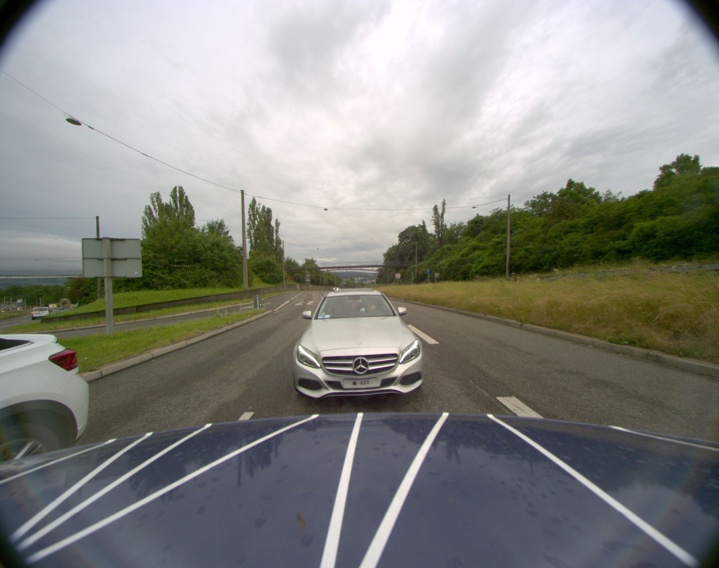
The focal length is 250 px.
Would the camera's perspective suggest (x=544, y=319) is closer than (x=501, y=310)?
Yes

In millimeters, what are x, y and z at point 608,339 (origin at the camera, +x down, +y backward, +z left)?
(1181, -5651, -5545)

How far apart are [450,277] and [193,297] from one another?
43.6 m

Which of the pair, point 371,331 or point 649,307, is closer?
point 371,331

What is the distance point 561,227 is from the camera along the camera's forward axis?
29.5 meters

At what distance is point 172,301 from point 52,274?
59.5 m

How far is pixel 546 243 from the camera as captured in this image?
96.3ft

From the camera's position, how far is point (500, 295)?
11.3 metres

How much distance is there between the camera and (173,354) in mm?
6414

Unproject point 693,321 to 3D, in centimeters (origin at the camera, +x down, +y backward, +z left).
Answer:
(68, -490, -644)

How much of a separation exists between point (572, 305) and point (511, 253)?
30665mm

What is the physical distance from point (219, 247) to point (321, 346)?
104 feet

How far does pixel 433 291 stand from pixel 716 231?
18.7m

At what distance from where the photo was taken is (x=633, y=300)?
5979 mm

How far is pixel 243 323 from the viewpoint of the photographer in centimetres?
1094

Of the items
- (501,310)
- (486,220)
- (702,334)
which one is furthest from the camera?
(486,220)

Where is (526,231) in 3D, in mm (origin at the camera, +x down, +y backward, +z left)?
(-8710, -40224, -26311)

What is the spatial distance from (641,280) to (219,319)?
16.6 metres

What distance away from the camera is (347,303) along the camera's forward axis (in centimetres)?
497

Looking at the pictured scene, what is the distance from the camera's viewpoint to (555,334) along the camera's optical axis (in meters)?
6.85

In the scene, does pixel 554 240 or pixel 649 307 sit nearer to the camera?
pixel 649 307

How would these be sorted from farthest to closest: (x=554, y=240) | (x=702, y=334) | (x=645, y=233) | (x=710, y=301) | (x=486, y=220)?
(x=486, y=220) → (x=554, y=240) → (x=645, y=233) → (x=710, y=301) → (x=702, y=334)

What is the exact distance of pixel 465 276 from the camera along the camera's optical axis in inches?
1694
